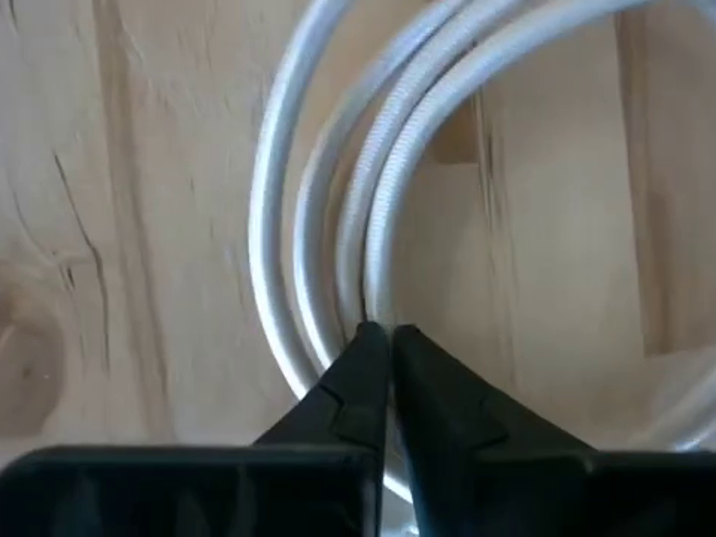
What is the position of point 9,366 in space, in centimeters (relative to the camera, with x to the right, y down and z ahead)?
(-5.6, 1.6, 7.5)

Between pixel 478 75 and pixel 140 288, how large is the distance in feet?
0.233

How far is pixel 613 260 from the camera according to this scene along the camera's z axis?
0.105m

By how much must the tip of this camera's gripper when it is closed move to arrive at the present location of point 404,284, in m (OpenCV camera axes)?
(0.002, -0.017, -0.009)

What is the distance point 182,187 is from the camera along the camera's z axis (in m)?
0.077

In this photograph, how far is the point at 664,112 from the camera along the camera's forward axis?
0.103 metres

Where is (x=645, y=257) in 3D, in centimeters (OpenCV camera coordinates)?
(6.2, -0.2, 10.5)

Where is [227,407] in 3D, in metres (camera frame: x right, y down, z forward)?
(-0.022, 0.023, 0.080)

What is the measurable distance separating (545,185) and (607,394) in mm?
47

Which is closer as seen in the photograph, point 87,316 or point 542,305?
point 87,316

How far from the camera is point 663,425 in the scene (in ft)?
0.346

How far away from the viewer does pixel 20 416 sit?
7.5cm

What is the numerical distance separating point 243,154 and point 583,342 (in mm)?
79

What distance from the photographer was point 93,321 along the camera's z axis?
2.97 inches

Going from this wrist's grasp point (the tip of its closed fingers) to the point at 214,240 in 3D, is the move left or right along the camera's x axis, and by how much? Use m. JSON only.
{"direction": "left", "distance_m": 0.031}

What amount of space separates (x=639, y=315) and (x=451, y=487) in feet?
0.217

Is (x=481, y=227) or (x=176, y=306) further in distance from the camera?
(x=481, y=227)

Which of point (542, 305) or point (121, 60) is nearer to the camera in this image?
point (121, 60)

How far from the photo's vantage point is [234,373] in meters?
0.081

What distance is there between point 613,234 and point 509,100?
0.036 m

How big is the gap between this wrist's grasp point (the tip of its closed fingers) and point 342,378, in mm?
33

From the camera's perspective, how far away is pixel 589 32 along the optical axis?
0.323 ft

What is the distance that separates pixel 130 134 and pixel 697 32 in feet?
0.367

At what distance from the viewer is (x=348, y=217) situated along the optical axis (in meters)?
0.093
